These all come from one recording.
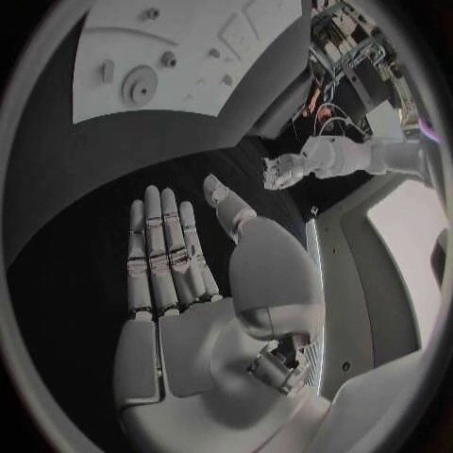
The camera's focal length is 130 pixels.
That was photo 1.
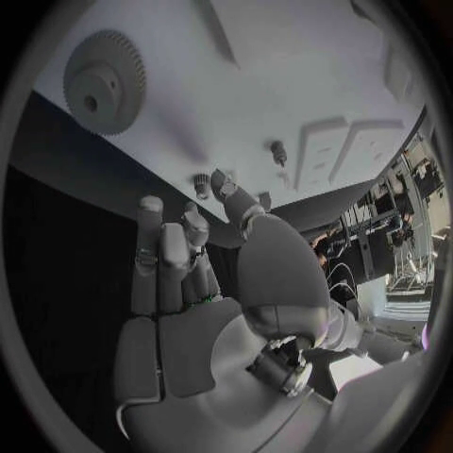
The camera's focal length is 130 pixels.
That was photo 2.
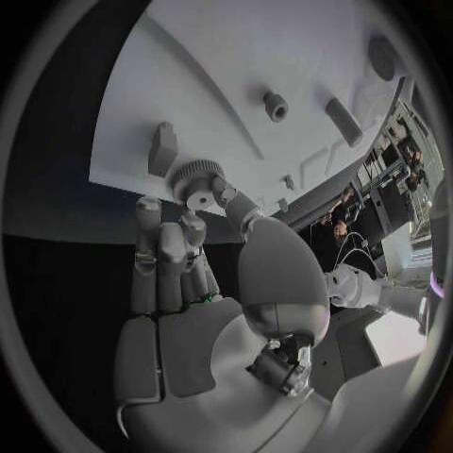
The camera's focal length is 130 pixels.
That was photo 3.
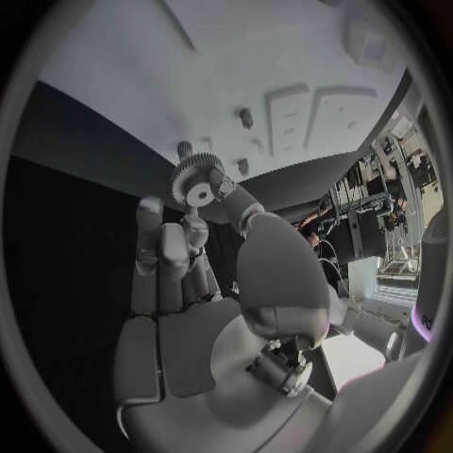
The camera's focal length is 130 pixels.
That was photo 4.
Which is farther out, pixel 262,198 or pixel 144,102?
I think pixel 262,198.

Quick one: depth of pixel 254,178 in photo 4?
The depth is 29.8 centimeters.

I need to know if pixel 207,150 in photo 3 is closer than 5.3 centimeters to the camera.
no

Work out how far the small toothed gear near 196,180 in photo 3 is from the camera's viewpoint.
The camera is 11.5 centimeters from the small toothed gear near 196,180 in photo 3.

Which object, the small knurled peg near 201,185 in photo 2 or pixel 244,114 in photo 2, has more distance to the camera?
The small knurled peg near 201,185 in photo 2 is more distant.

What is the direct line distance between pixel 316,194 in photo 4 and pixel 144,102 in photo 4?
roughly 65.1 centimeters

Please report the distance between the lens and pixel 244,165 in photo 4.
Around 21.3 centimeters.

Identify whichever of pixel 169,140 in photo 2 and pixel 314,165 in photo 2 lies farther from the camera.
Pixel 314,165 in photo 2 is the more distant one.

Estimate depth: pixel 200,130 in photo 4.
I'd estimate 14.5 centimeters.

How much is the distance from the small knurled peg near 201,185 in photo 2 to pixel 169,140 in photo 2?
Close to 5.7 centimeters.

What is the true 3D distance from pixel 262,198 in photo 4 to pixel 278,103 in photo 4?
Best guess: 34.5 centimeters.

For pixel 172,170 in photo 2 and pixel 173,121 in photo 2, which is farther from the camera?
Pixel 172,170 in photo 2 is further.

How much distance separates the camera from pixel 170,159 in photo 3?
Depth: 6.7 centimeters.

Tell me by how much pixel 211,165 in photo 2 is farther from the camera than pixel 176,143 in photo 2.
Something like 3.3 centimeters.

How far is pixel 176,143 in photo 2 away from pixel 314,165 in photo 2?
Estimated: 16.4 centimeters.

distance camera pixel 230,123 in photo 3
I'd estimate 8.7 centimeters.

